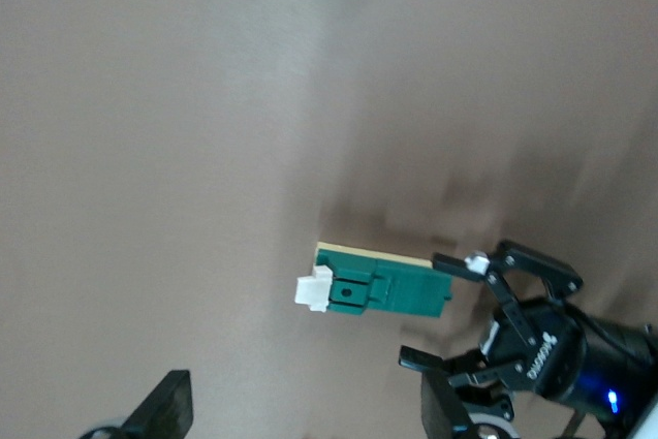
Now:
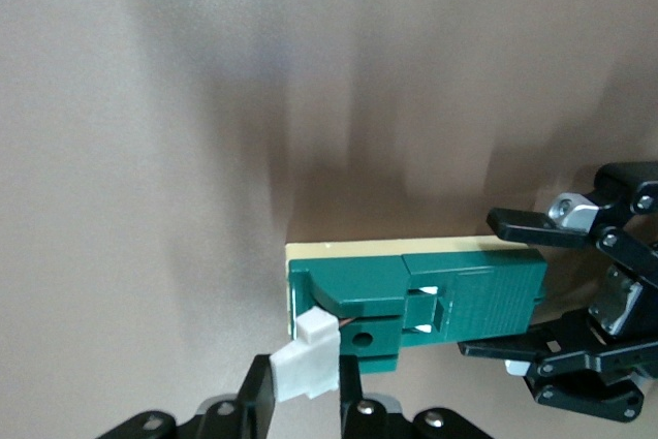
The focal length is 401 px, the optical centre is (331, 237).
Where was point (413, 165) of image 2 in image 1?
[391, 214]
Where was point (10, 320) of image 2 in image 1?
[170, 252]
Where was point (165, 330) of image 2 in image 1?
[244, 276]
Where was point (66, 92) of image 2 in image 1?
[237, 150]
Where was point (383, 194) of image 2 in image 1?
[373, 226]
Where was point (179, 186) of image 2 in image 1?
[273, 201]
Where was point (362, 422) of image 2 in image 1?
on the gripper
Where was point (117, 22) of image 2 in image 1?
[268, 126]
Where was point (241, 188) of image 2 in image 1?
[302, 208]
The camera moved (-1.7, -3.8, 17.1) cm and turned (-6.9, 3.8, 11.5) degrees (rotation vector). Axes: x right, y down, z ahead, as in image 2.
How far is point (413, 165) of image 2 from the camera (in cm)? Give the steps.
Same point in image 1: (391, 214)
Lens distortion: small
Corrected for the turn = (391, 214) rotated by (6.9, -3.8, -11.5) degrees = (354, 157)
Shift in x = 354 - 413 = -59 px
Pixels from centre = 354 - 331 = 23 px
Depth = (focal length × move right - pixels from centre × move ahead) / shift = (401 × (-1.7) - 23 × 17.1) / (-59) = (-681.7 - 393.3) / (-59) = -1075 / (-59) = 18.2 cm
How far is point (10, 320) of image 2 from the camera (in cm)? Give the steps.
Same point in image 1: (170, 252)
Lens distortion: small
Corrected for the turn = (170, 252) rotated by (6.9, -3.8, -11.5) degrees = (140, 239)
Shift in x = 140 - 10 = 130 px
Pixels from centre = 140 - 331 = -191 px
Depth = (focal length × move right - pixels from centre × move ahead) / shift = (401 × (-1.7) - (-191) × 17.1) / 130 = (-681.7 - (-3266.1)) / 130 = 2584.4 / 130 = 19.9 cm
